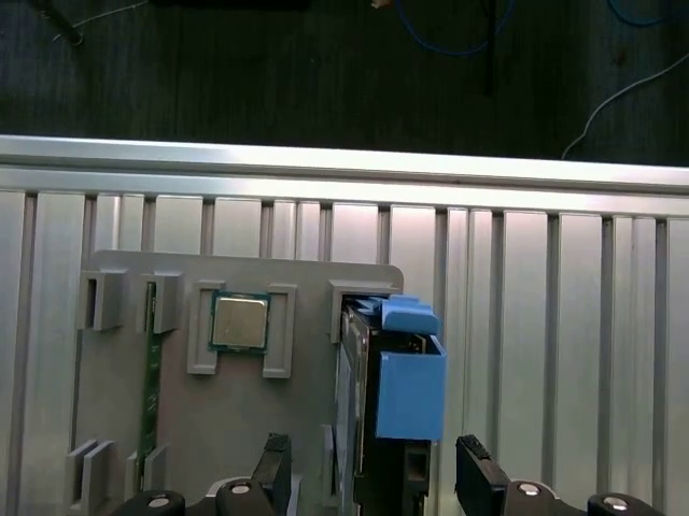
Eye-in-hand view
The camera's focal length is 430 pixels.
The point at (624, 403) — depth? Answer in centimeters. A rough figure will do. That's 29 centimeters.
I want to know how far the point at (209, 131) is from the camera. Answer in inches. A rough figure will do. Its depth is about 42 inches.
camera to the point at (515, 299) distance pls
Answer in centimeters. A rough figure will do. Depth: 29 centimeters.
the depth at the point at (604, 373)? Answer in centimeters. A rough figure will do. Depth: 30 centimeters.
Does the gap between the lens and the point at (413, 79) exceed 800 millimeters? Yes
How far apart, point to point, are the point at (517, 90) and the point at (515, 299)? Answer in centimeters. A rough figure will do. Approximately 101 centimeters.
